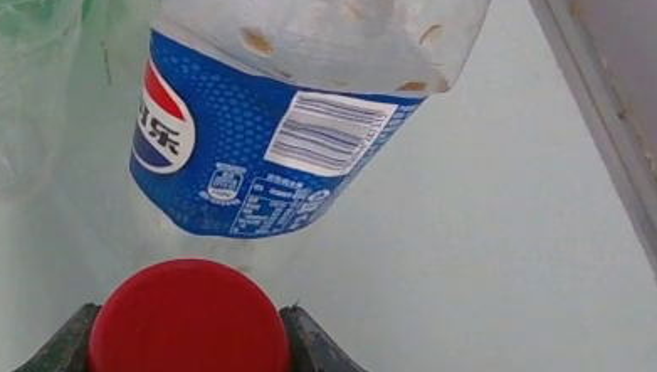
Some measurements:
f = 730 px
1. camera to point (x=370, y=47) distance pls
About 14.5 centimetres.
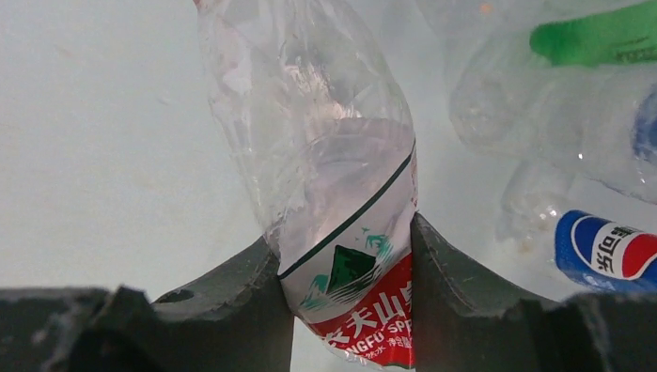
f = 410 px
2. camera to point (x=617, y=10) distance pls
About 21.7 centimetres.
